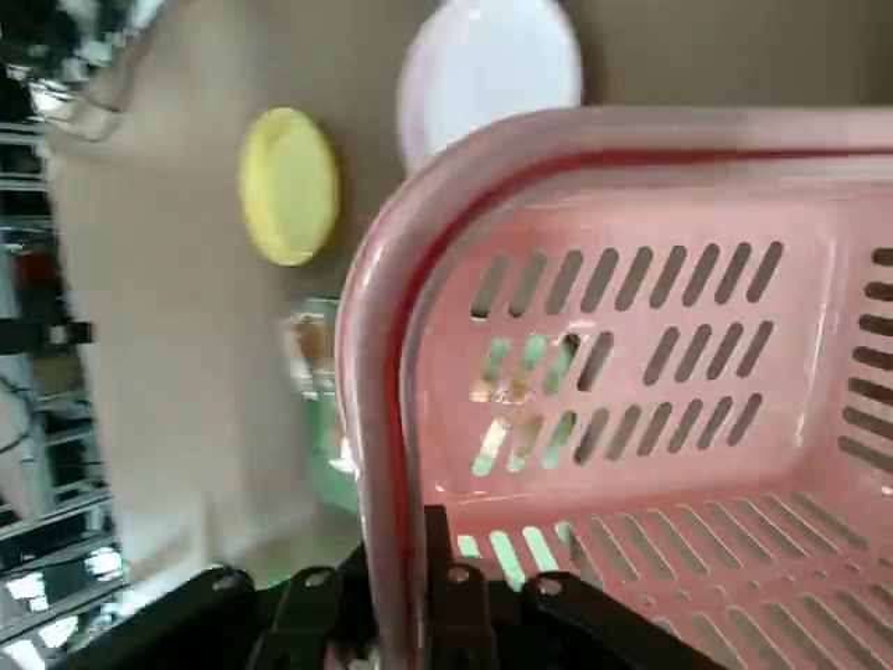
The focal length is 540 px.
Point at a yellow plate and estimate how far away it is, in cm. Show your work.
Location: (289, 175)
Endpoints: (289, 109), (289, 264)
Size in the image = 264 - 109 = 155 px
Real size ≈ 18.0 cm
Depth = focal length · real size / size in the image = 540 · 18.0 / 155 = 62.7 cm
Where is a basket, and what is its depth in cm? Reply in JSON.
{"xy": [699, 466], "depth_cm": 30.9}
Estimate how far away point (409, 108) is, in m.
0.503
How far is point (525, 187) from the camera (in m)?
0.095
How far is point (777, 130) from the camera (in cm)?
9.6
